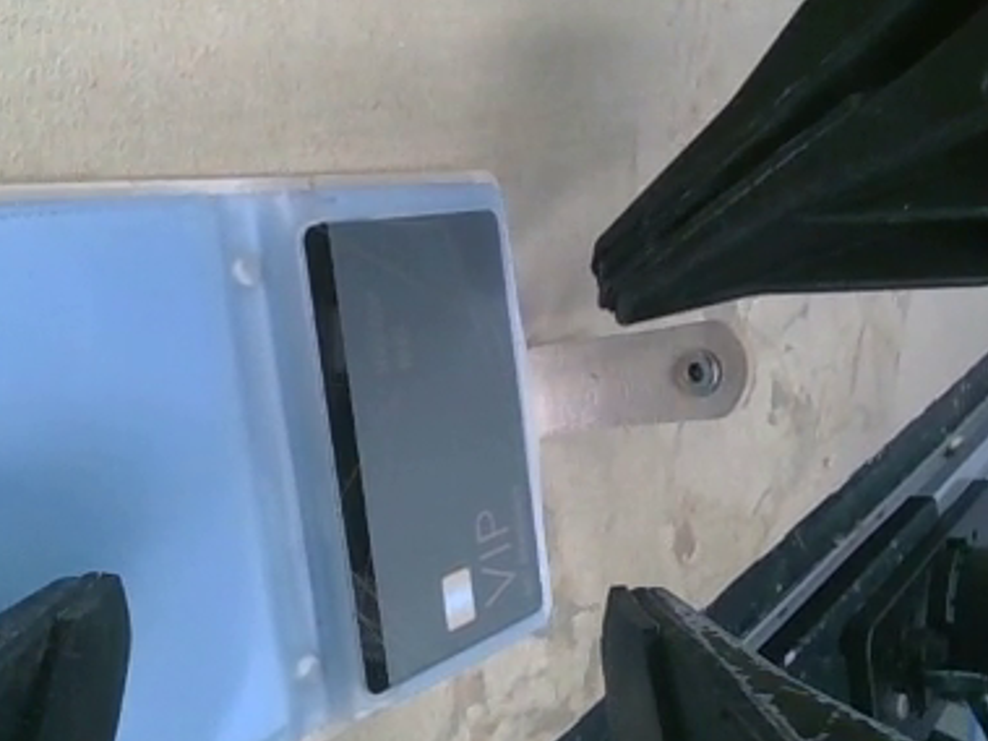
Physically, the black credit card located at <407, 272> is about 85 mm in length.
